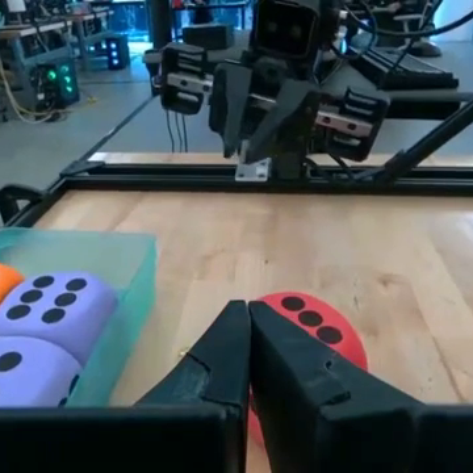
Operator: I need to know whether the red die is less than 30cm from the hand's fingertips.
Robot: Yes
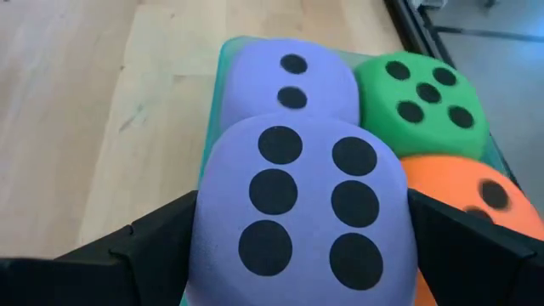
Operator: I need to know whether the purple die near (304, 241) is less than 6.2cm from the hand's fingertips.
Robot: Yes
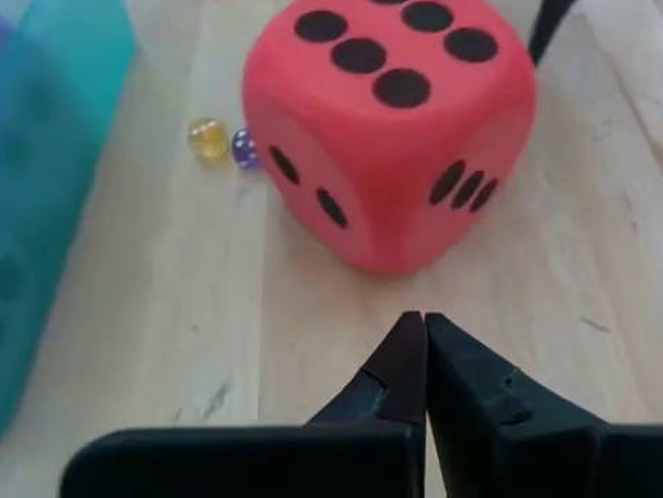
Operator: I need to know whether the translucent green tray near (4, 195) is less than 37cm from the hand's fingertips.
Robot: Yes
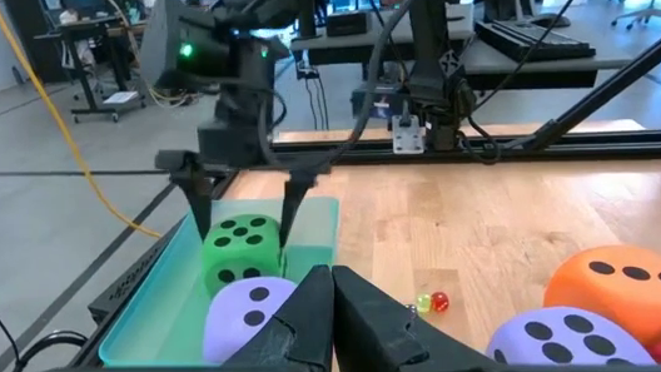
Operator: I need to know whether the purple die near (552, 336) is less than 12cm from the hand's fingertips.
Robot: No
